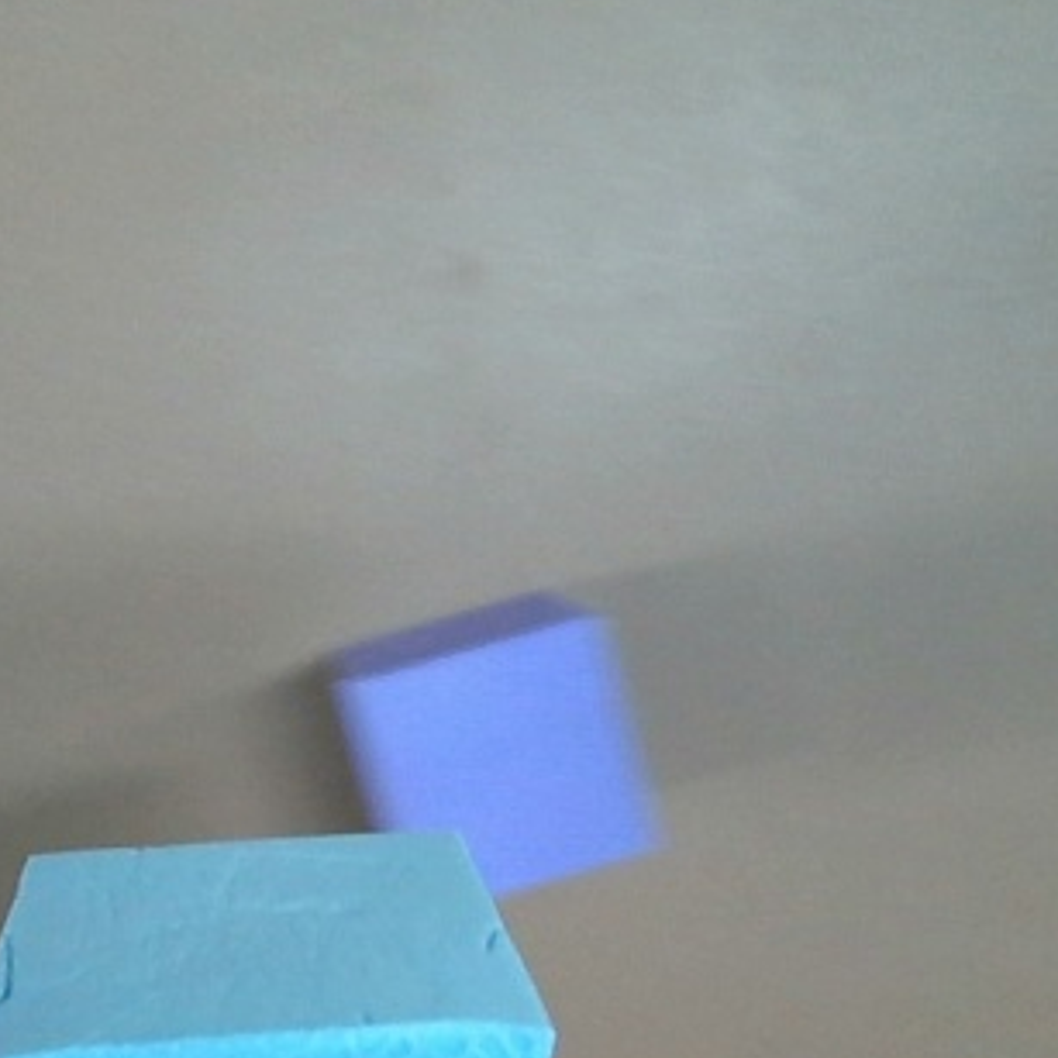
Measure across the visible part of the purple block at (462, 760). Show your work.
Actual size ≈ 6.7 cm
Edges: (360, 790), (631, 713)
Size in the image = √((631 - 360)² + (790 - 713)²) = 282 px
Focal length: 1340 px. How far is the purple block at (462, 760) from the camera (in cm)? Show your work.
Depth = focal length × actual size / size in the image = 1340 × 6.7 / 282 = 31.8 cm
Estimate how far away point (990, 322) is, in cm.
36.7
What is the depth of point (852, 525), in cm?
37.3
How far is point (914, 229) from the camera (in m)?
0.361
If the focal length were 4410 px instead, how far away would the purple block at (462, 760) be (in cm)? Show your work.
Depth = focal length × actual size / size in the image = 4410 × 6.7 / 282 = 104.8 cm
